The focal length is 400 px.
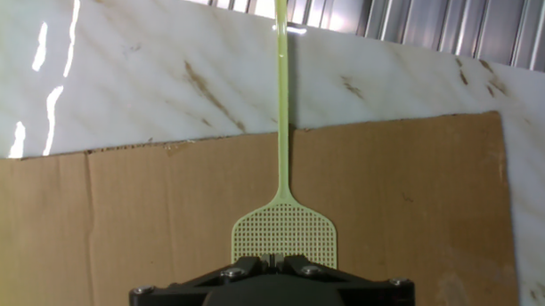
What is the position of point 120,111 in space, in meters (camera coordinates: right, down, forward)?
(-0.160, -0.044, 0.428)

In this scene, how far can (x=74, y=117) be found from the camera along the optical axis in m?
0.43

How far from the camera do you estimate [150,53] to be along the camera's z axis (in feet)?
1.40

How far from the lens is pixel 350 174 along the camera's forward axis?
1.372ft

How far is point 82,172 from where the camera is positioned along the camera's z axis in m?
0.42

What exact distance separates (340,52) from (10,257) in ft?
1.34

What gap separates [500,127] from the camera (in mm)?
415

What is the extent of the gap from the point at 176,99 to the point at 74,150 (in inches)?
4.73

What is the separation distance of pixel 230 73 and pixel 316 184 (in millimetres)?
148

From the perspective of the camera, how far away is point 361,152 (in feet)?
1.37

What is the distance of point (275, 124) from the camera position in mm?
424

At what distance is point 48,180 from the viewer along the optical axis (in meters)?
0.42

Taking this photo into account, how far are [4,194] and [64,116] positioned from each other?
101mm

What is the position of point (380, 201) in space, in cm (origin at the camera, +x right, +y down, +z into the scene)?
(11.2, 5.0, 41.7)

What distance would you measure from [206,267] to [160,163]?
0.389 feet

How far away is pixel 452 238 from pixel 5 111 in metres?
0.49

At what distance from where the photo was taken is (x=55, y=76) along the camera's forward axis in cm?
42.9

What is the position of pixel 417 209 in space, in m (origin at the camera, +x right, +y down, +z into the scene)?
(0.150, 0.059, 0.416)
